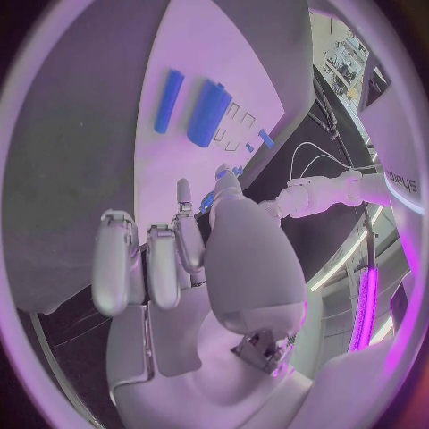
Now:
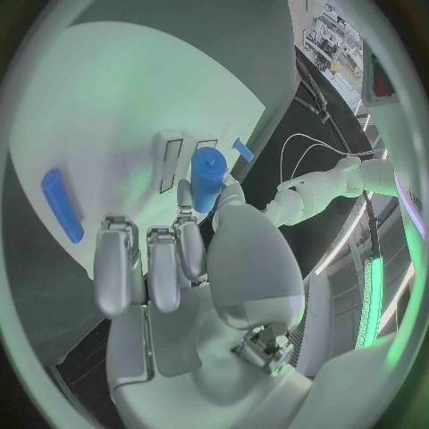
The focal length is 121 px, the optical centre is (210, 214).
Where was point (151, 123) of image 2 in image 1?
[227, 89]
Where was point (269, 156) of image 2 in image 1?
[281, 160]
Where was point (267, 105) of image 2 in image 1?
[286, 110]
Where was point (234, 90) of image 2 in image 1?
[268, 90]
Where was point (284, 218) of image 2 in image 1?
[291, 208]
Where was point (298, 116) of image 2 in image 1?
[310, 128]
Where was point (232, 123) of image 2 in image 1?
[262, 114]
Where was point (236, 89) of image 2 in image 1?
[269, 90]
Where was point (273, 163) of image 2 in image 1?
[285, 166]
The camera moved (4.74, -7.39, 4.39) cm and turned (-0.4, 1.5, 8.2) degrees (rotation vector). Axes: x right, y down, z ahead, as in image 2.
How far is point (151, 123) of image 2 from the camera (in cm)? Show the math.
Same point in image 1: (227, 89)
Lens distortion: too large to triangulate
Estimated depth ≈ 8.0 cm
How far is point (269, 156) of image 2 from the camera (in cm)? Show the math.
Same point in image 1: (281, 160)
Lens distortion: too large to triangulate
Estimated depth ≈ 63.6 cm
